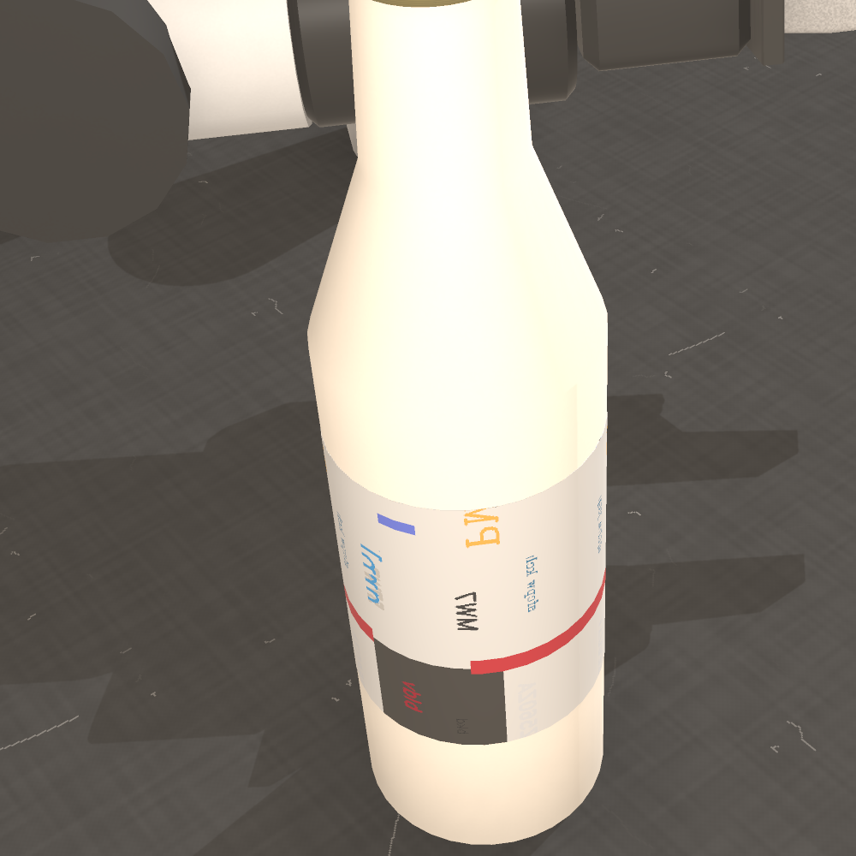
[INFO] the spot at (651, 623) vs the spot at (699, 237) nearer: spot at (651, 623)
[INFO] closer to camera (the spot at (834, 15) vs the spot at (490, 213)): spot at (490, 213)
[INFO] the spot at (591, 705) z-depth (millimeters): 372
[INFO] camera range to the spot at (233, 707) (millimeters): 421
[INFO] depth at the spot at (436, 711) (millimeters): 352
